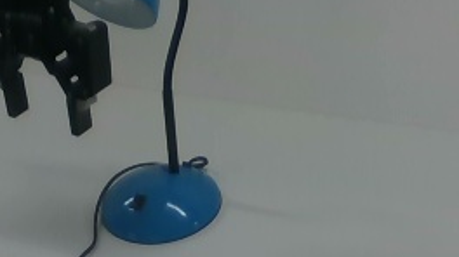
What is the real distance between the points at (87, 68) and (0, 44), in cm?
9.0
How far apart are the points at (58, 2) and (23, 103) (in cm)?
13.5
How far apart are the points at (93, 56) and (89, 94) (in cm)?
3.4
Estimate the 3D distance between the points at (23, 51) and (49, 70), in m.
0.034
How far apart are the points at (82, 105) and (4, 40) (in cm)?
8.5
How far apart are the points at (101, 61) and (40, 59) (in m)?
0.053
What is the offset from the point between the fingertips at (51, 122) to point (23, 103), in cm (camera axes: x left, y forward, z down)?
2.7, 1.8, -1.8
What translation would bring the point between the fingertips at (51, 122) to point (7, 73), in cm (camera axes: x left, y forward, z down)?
3.7, -0.6, -4.2
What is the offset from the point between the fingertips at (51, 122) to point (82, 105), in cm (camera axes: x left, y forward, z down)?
-3.2, -4.6, -1.3
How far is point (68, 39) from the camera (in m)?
0.872
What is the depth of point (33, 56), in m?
0.883
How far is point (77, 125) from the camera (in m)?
0.894
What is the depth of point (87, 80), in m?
0.857
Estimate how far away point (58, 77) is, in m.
0.872
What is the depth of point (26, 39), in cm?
86.4
